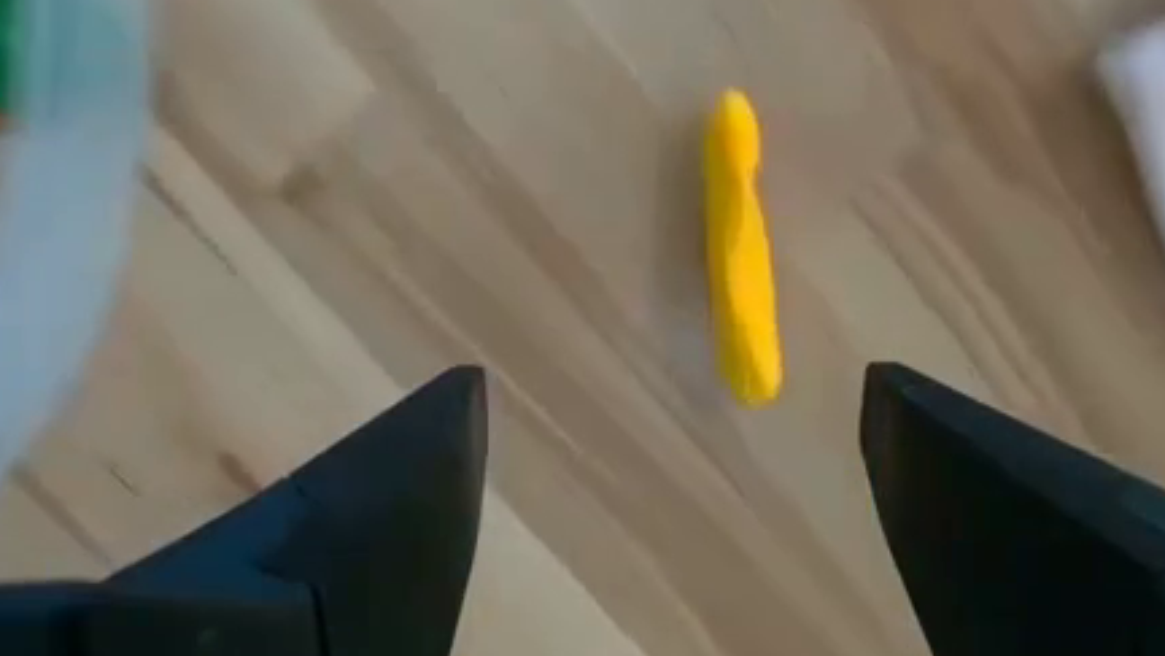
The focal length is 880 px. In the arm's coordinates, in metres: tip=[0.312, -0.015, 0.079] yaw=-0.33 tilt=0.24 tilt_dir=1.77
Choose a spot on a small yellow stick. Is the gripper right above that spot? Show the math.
Small yellow stick: at (740, 255)
Where the gripper would land: (696, 277)
Error right in the image ≈ 0.009 m
Error up in the image ≈ 0.007 m
Image right, in the arm's axes = (cos(yaw), sin(yaw)) = (cos(-0.33), sin(-0.33)) = (0.946, -0.324)
Image up, in the arm's axes = (-sin(yaw), cos(yaw)) = (0.324, 0.946)
Move = error right × image right + error up × image up = 0.009 × (0.946, -0.324) + 0.007 × (0.324, 0.946) = (0.011, 0.004) m
Target = tip + move = (0.312, -0.015) + (0.011, 0.004) = (0.323, -0.011) m
Distance to move = √(0.011² + 0.004²) = 0.012 m
Lined up (within 0.02 m)? 0.012 < 0.02, so yes
